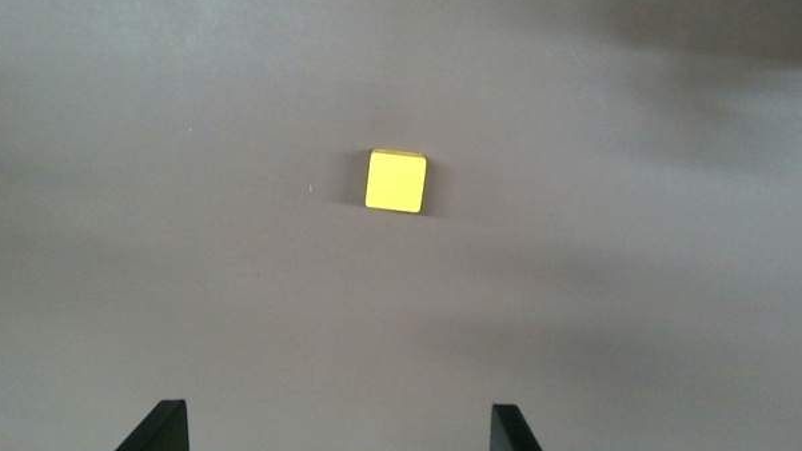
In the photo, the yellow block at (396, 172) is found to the right of the gripper.
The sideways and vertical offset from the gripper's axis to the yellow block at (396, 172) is 1.2 in right and 2.9 in up.
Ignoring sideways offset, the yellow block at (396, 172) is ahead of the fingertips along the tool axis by 12.2 in.
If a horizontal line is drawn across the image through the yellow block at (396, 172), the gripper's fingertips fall below it.
